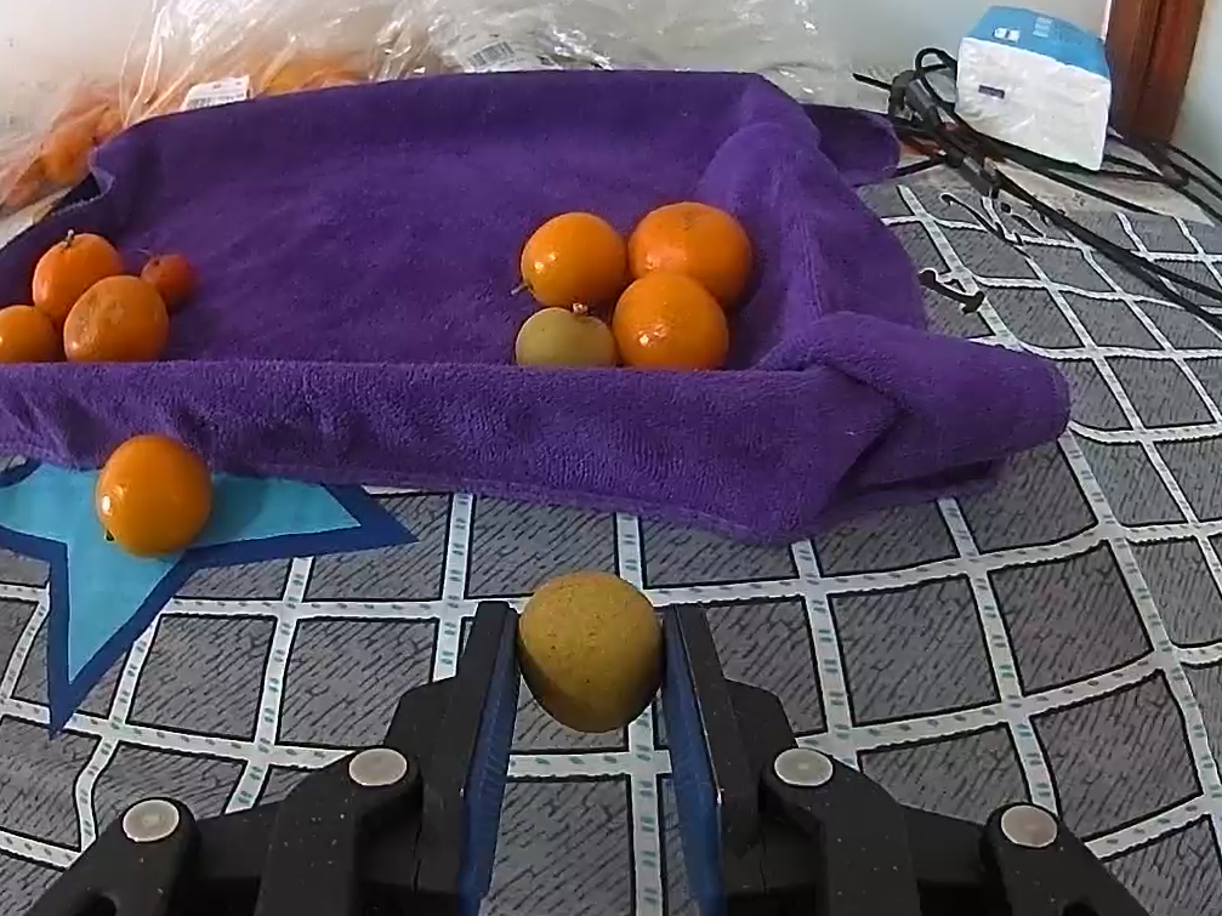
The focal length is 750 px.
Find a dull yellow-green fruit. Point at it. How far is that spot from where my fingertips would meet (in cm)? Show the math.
Where the fingertips would meet: pixel (596, 643), depth ≈ 12.9 cm
Dull yellow-green fruit: pixel (551, 335), depth ≈ 19.9 cm
Ahead = object depth - fingertip depth = 19.9 - 12.9 = 7.0 cm
Right of the fingertips ≈ -1.1 cm
Down from the fingertips ≈ -6.3 cm
Straight-line distance = sqrt(ahead^2 + right^2 + down^2) = sqrt(7.0^2 + (-1.1)^2 + (-6.3)^2) = 9.5 cm
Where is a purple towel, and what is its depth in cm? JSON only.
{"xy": [348, 231], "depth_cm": 28.5}
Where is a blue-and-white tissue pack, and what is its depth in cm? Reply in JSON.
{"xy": [1036, 87], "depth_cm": 31.3}
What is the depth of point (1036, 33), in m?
0.325
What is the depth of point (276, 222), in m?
0.296
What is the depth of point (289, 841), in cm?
6.3
